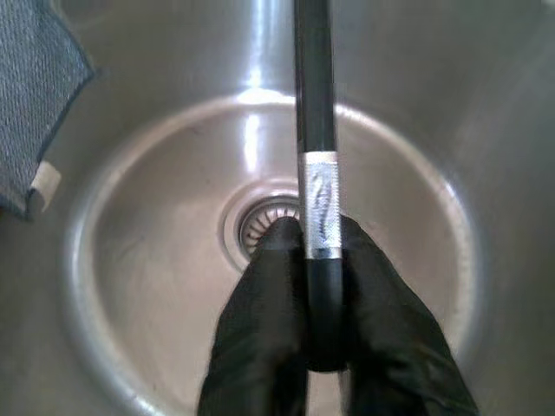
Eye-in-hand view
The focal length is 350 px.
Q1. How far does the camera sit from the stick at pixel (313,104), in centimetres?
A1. Around 7.8 centimetres.

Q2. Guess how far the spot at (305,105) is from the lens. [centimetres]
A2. Around 7.8 centimetres.

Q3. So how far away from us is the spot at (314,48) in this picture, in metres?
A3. Around 0.081 metres.

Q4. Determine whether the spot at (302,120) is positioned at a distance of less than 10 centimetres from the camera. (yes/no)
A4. Yes.

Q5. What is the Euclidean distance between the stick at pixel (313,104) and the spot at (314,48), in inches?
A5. Around 0.6 inches.

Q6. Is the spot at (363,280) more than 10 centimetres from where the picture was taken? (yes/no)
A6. No.

